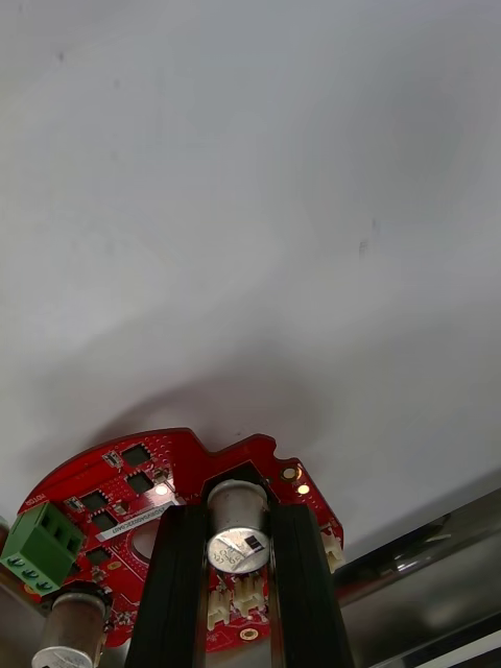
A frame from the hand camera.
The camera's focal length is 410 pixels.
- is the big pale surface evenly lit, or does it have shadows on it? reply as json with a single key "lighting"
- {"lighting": "shadows"}
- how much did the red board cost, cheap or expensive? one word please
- unknown
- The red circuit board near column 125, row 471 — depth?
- 110 mm
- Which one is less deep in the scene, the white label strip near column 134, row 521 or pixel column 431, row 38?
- Pixel column 431, row 38
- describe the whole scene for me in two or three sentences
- a plain pale grey surface with a few faint marks fills most of the view. at the bottom there's a red circuit board with a green connector, black chips and silver cylinders, with two dark gripper fingers in front of it. a shiny metallic bar or tube runs along the lower right.
